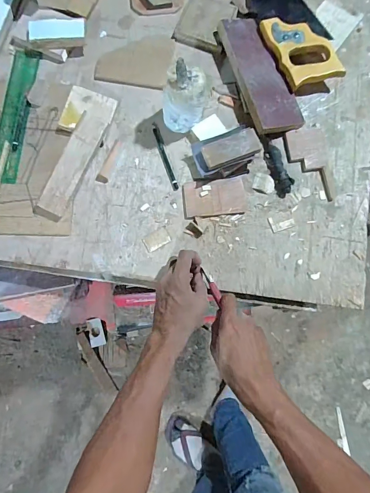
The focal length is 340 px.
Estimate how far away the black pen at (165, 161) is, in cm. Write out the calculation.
Opposite edges: (153, 124), (176, 191)
Real size across the line of sight ≈ 12.1 cm
Apparent size = √((176 - 153)² + (191 - 124)²) = 71 px
Distance = focal length · real size / apparent size = 340 · 12.1 / 71 = 57.9 cm
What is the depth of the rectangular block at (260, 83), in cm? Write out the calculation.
Opposite edges: (237, 19), (283, 132)
Real size across the line of sight ≈ 21.5 cm
Apparent size = √((283 - 237)² + (132 - 19)²) = 122 px
Distance = focal length · real size / apparent size = 340 · 21.5 / 122 = 59.9 cm
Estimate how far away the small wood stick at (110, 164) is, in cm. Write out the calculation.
Opposite edges: (117, 139), (100, 183)
Real size across the line of sight ≈ 7.9 cm
Apparent size = √((117 - 100)² + (183 - 139)²) = 47 px
Distance = focal length · real size / apparent size = 340 · 7.9 / 47 = 57.1 cm
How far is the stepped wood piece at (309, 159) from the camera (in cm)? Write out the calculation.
Opposite edges: (313, 127), (328, 201)
Real size across the line of sight ≈ 13.2 cm
Apparent size = √((328 - 313)² + (201 - 127)²) = 76 px
Distance = focal length · real size / apparent size = 340 · 13.2 / 76 = 59.1 cm
